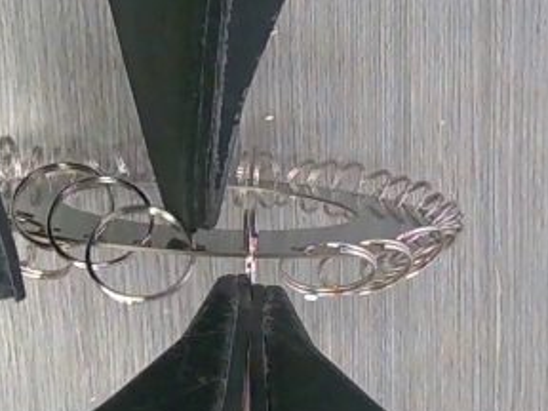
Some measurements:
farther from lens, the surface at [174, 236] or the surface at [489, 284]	the surface at [489, 284]
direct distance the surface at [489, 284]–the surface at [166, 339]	151mm
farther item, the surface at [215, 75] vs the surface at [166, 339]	the surface at [166, 339]
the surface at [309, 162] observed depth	316mm
